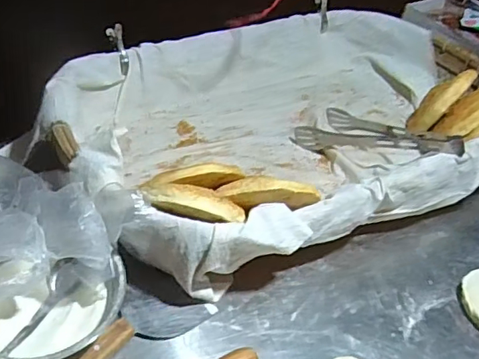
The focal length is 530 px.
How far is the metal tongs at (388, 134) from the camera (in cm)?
84.9
